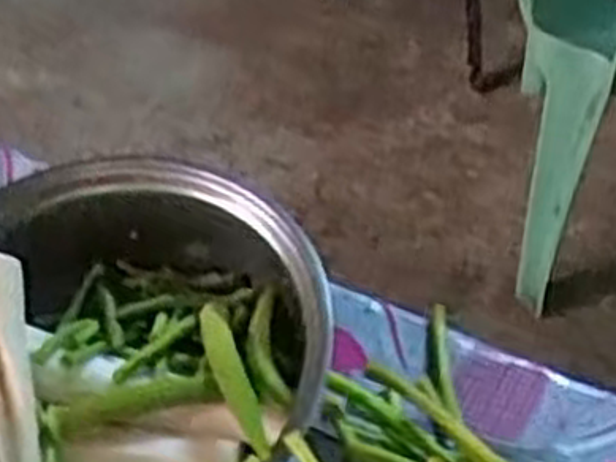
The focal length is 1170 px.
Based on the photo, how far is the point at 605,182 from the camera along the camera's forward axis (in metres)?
1.596

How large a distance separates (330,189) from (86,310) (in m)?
1.007

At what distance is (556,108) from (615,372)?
1.134 ft

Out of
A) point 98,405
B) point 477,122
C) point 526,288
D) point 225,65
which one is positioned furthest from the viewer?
point 225,65

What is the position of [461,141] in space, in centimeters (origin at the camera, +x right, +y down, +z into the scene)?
(23.2, -13.5, 175.3)

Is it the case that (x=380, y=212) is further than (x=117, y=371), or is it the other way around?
(x=380, y=212)

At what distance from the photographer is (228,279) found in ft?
2.571

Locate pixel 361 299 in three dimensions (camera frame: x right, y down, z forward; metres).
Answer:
(0.037, 0.047, 0.789)

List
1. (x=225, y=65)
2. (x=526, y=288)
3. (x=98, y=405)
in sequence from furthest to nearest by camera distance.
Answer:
1. (x=225, y=65)
2. (x=526, y=288)
3. (x=98, y=405)

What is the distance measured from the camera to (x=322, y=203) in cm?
177.3

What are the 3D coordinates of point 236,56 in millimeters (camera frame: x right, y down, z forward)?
(-120, -295, 1983)

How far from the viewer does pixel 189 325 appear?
2.468ft

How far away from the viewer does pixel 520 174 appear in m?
1.707

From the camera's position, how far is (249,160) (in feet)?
5.822

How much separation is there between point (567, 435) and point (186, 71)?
139.7cm

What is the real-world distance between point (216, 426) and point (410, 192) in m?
1.078

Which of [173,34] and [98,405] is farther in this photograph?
[173,34]

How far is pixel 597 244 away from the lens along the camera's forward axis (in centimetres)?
164.0

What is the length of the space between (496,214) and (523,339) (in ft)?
0.872

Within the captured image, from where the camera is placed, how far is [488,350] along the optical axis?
75.5 cm

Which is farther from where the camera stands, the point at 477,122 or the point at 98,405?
the point at 477,122

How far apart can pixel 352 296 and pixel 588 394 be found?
170mm

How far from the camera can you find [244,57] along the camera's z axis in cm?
198.4
